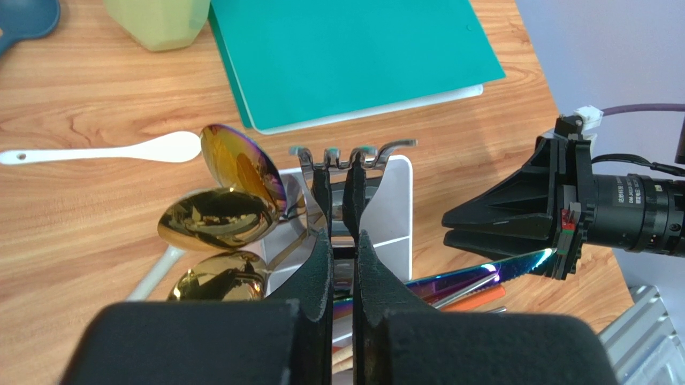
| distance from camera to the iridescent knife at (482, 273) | 0.213 metres. |
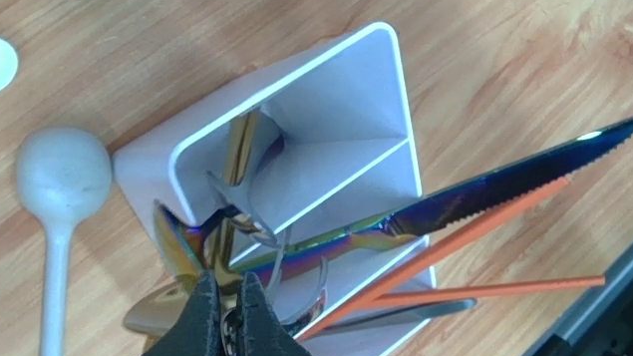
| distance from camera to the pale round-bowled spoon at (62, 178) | 0.282 metres. |
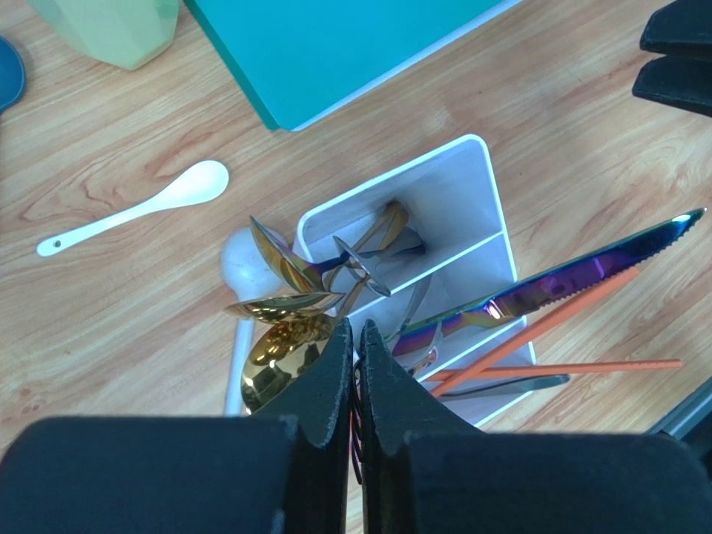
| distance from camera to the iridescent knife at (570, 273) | 0.236 metres. |
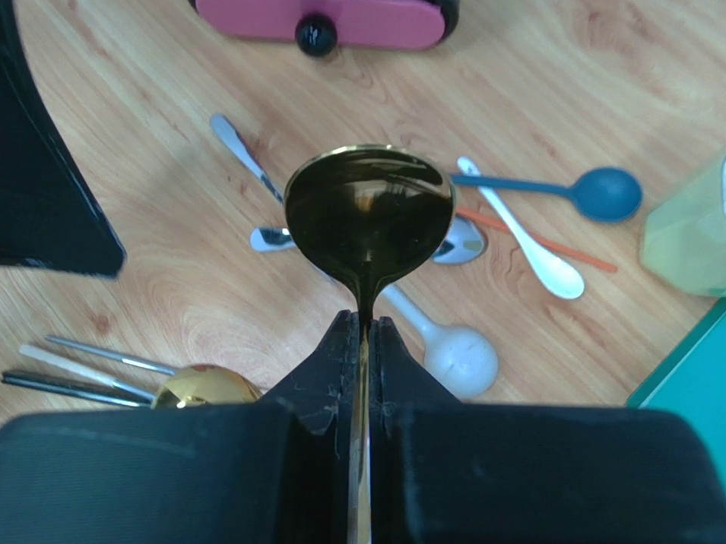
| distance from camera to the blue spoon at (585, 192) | 0.341 metres. |
